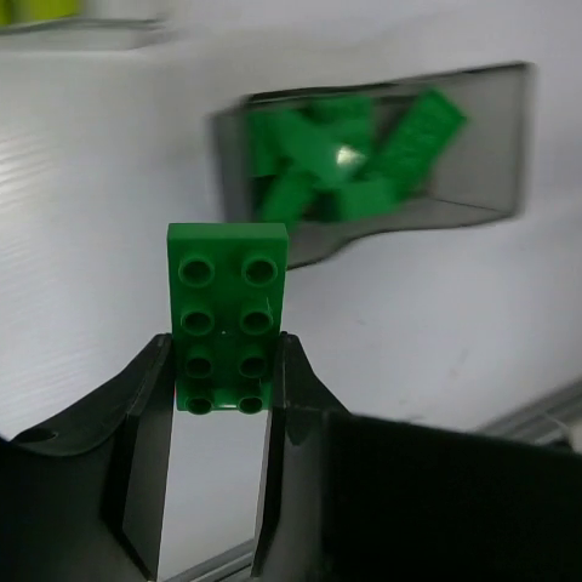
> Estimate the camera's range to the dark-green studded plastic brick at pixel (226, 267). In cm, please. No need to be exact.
13 centimetres
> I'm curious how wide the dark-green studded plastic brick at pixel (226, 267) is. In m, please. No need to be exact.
0.03 metres
